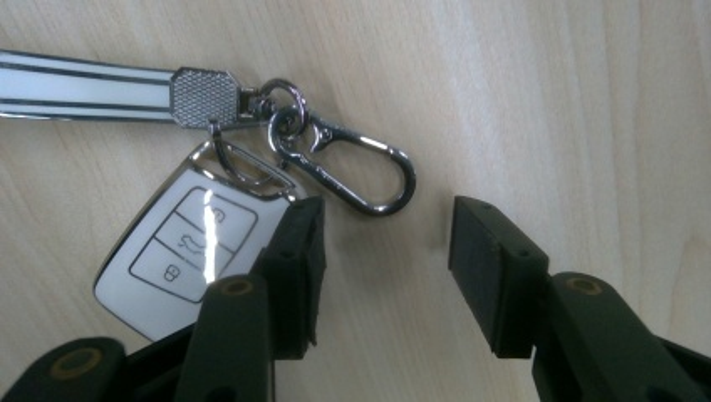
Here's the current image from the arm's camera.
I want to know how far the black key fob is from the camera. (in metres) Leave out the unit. no black key fob in view
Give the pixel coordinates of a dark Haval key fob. not in this picture
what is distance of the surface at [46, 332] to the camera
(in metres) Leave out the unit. 0.134
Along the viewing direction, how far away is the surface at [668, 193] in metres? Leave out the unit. 0.118
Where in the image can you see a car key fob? [180, 247]
